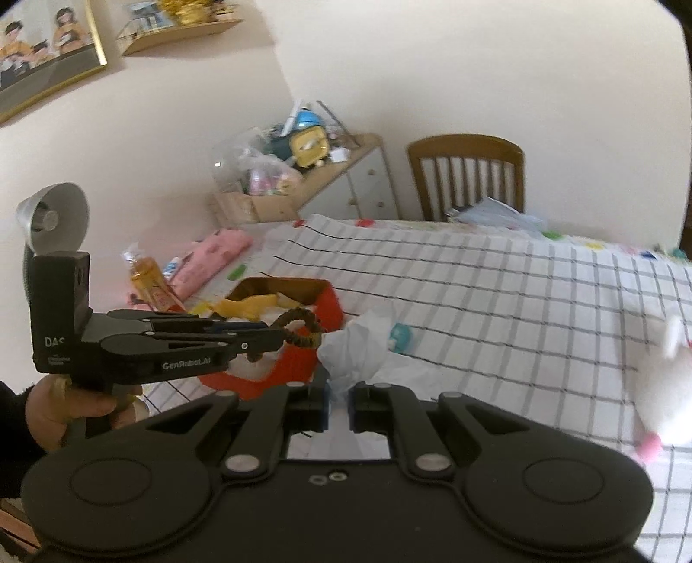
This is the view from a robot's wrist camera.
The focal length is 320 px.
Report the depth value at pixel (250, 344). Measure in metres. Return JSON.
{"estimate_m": 0.244}
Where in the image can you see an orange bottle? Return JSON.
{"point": [149, 282]}
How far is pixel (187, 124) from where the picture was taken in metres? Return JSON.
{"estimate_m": 0.853}
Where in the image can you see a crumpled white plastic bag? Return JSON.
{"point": [358, 341]}
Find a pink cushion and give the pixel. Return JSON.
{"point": [216, 256]}
